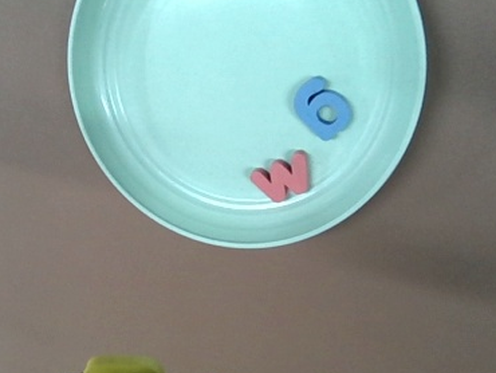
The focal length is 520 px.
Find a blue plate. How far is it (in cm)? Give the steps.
Location: (219, 3)
Edges: (69, 72), (425, 72)
Size in pixels = 425 - 69 = 356 px
True size ≈ 19.6 cm
Depth = focal length * true size / size in pixels = 520 * 19.6 / 356 = 28.6 cm
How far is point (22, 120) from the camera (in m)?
0.371
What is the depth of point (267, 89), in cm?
30.2
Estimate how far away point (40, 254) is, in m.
0.421
